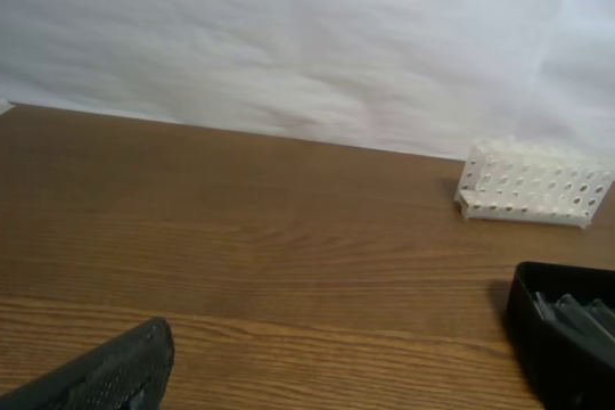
[request] I need the width of the rack. (in cm)
[reply] about 9.8 centimeters
[request] Need the rack's length. (in cm)
[reply] about 18.1 centimeters
[request] From where this photo was taken, how far away is the rack (cm)?
[reply] about 46.5 centimeters
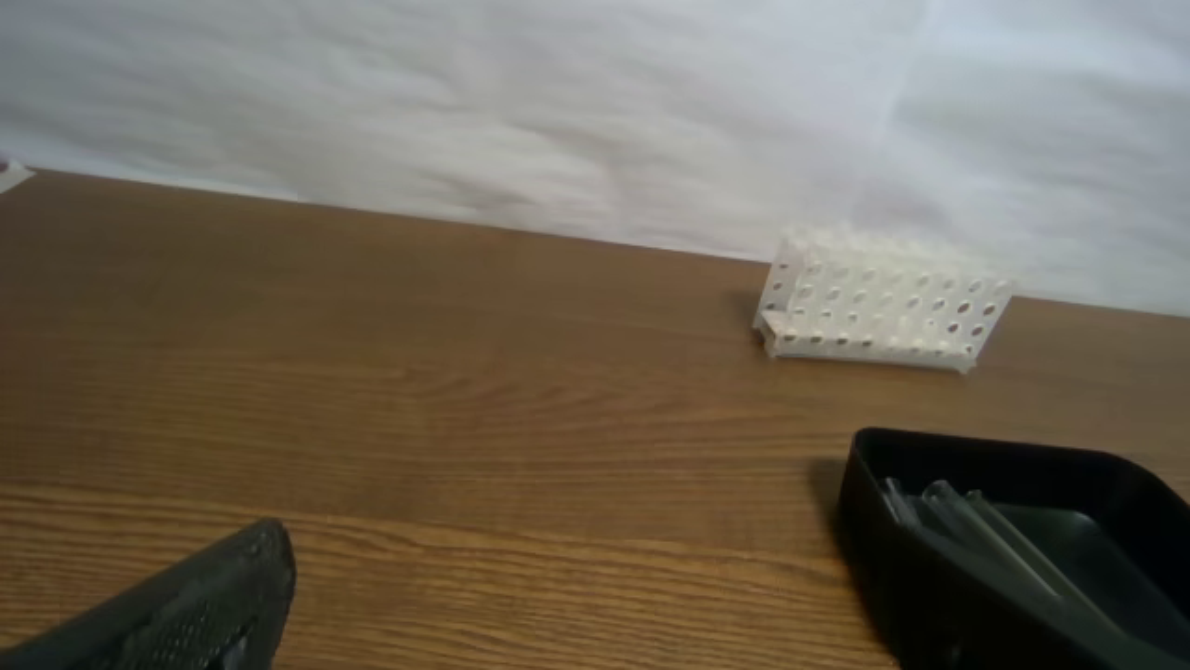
[request] I need the width of the perforated white rack. (in cm)
[reply] about 9.8 centimeters
[request] Need the perforated white rack's length. (in cm)
[reply] about 18.1 centimeters
[request] From where this photo was taken, how far away is the tray (cm)?
[reply] about 30.7 centimeters
